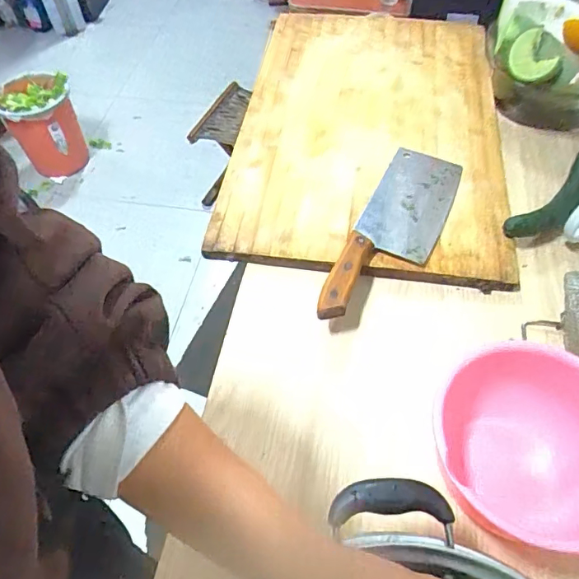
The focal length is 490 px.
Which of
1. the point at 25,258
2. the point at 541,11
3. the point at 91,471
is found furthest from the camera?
the point at 541,11

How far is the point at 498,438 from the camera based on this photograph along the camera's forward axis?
1.465 ft

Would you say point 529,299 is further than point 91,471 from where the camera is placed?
Yes

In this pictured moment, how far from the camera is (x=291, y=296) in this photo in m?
0.55

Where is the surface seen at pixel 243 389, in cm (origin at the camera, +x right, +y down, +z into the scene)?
(-4.4, 9.6, 46.4)

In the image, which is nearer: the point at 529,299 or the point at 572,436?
the point at 572,436

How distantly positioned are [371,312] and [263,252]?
5.56 inches

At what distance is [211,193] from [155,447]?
4.817 ft

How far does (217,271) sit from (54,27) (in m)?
1.57

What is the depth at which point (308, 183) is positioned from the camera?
2.112 ft

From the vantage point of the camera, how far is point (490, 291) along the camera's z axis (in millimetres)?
560

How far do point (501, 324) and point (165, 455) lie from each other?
41.7 centimetres

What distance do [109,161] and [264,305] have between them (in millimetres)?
1388

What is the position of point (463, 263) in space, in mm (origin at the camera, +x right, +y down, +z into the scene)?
(198, -29, 551)

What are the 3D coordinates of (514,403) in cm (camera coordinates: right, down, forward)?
(20.4, 10.4, 43.8)

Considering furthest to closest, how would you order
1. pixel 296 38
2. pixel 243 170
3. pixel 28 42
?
pixel 28 42
pixel 296 38
pixel 243 170

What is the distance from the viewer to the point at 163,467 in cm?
24.2

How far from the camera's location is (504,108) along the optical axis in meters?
0.76

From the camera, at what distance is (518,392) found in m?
0.43

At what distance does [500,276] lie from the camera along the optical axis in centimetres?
54.8

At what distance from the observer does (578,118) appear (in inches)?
27.81

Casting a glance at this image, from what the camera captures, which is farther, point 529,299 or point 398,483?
point 529,299

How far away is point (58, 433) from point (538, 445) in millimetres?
390
